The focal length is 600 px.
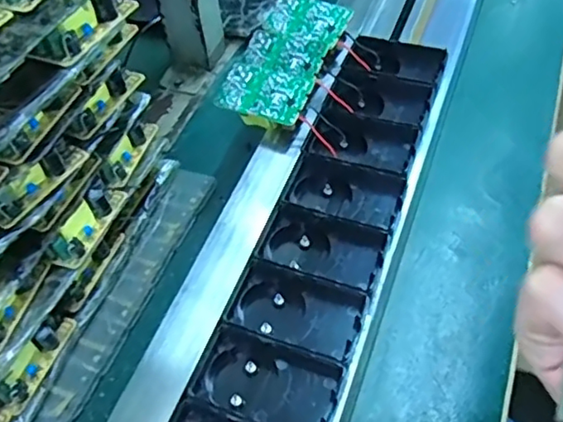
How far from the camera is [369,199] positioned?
37.9 centimetres

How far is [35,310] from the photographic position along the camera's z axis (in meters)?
0.37

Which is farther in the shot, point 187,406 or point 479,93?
point 479,93

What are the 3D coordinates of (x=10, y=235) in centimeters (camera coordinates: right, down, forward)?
(-14.8, 1.3, 33.3)

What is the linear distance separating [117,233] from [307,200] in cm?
13.7

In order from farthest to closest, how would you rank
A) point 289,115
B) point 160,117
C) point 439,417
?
point 160,117
point 289,115
point 439,417

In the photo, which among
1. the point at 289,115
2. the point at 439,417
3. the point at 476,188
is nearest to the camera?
the point at 439,417

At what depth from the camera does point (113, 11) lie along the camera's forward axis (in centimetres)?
34.0

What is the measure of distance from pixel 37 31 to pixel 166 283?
0.20 meters

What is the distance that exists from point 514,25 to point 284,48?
0.28m

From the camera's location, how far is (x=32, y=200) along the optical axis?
0.34 meters

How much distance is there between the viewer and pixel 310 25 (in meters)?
0.45

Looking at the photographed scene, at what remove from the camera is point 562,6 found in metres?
0.60

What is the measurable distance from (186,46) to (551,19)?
36.4 centimetres

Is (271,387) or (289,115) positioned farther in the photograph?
(289,115)

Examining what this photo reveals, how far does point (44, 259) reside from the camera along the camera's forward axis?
1.244 feet

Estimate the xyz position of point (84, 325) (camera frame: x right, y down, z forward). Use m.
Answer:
(-0.128, 0.074, 0.392)

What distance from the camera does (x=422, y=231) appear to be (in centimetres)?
44.0

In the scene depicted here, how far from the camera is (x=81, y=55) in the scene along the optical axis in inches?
12.83

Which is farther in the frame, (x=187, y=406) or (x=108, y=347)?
(x=108, y=347)

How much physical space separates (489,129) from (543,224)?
0.36m

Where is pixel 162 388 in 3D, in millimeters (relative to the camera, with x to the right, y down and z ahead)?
(-65, 97, 329)

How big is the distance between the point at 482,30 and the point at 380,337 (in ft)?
1.11
